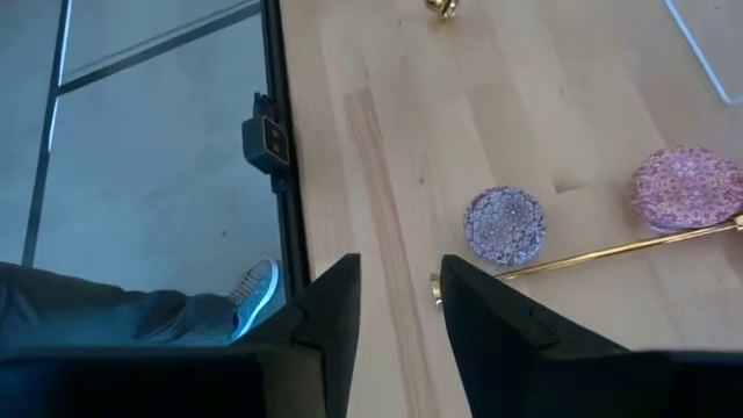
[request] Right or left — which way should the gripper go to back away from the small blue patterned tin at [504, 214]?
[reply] left
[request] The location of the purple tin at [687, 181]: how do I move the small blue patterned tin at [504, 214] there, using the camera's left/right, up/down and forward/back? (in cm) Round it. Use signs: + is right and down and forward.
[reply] [+12, -2, -3]
